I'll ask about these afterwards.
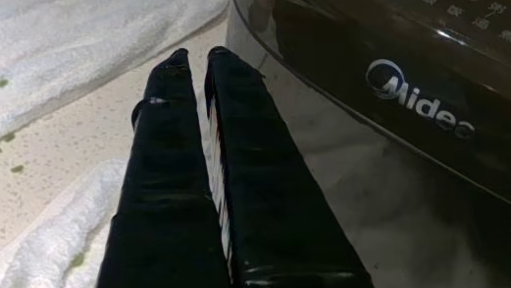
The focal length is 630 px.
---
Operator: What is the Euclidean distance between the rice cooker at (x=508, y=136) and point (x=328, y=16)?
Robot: 71 millimeters.
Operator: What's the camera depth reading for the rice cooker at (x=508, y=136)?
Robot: 202 millimeters.
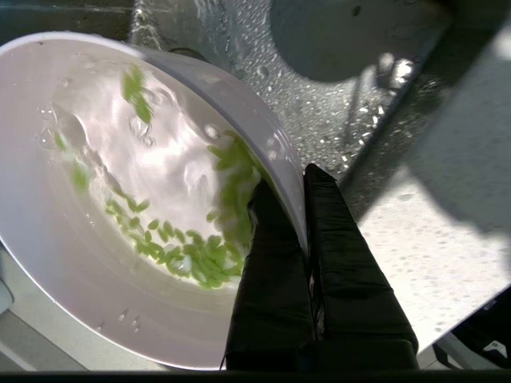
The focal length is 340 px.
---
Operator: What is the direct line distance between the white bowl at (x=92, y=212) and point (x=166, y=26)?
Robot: 388 millimeters.
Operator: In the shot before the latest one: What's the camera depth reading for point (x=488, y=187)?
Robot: 214 millimeters.
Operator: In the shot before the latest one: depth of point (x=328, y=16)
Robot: 230 millimeters.
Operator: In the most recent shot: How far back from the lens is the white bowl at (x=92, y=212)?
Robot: 169 millimeters.
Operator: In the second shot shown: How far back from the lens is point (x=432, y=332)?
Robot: 240 millimeters.
